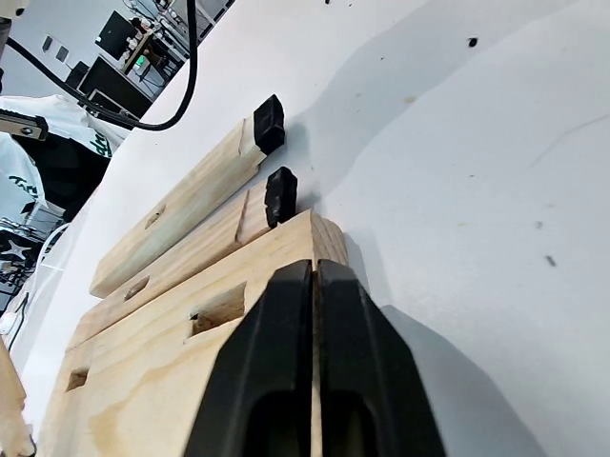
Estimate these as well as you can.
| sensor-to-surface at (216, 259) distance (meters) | 0.148 |
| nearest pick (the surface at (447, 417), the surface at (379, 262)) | surface at (447, 417) |
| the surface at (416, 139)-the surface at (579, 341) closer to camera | surface at (579, 341) |
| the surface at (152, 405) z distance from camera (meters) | 0.114 |
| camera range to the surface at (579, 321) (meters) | 0.065 |
